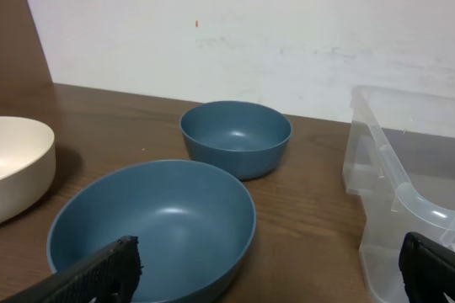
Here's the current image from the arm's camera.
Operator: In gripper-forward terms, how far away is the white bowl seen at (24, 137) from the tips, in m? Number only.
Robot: 0.248
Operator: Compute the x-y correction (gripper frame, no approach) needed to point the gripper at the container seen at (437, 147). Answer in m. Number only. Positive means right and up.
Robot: [0.267, -0.106]
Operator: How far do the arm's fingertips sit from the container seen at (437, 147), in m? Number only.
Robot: 0.422
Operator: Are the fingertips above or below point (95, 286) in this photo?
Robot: above
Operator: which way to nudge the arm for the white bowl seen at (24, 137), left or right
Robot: left
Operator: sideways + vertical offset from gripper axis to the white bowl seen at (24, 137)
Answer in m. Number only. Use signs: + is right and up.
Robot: [-0.308, -0.064]
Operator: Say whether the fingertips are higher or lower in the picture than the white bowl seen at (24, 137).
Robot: lower
